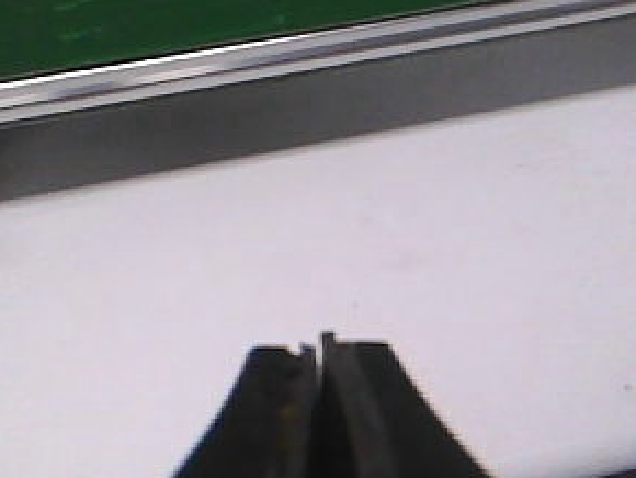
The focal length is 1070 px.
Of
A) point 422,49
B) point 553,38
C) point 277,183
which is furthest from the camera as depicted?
point 553,38

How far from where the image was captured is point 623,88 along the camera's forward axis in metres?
0.464

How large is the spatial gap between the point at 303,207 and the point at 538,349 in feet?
0.345

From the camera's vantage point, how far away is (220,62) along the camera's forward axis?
382 millimetres

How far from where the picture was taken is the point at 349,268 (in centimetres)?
41.4

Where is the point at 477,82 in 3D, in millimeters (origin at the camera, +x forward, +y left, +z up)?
(462, -69, 68)

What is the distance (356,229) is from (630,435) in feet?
0.411

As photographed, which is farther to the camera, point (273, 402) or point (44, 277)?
point (44, 277)

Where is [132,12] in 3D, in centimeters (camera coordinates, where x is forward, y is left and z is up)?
(38.3, 6.7, 8.2)

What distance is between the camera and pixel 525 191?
43.5cm

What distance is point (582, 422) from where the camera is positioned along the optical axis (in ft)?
1.273

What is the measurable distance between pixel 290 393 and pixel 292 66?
0.965ft

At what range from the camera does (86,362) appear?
1.278 ft

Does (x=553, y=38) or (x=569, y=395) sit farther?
(x=553, y=38)

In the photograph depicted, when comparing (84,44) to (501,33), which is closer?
(84,44)

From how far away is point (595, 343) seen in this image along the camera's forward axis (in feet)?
1.322

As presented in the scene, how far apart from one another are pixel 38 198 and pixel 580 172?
219 millimetres

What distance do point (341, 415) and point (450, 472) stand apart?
19mm

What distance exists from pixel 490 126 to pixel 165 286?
0.152 meters

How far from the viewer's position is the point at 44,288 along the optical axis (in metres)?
0.403

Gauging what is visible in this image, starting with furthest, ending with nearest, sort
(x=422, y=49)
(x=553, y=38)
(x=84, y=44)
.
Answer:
(x=553, y=38)
(x=422, y=49)
(x=84, y=44)

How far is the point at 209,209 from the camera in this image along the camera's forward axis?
42.5 cm

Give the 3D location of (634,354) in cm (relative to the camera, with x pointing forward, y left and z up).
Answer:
(40.2, -11.7, -4.2)
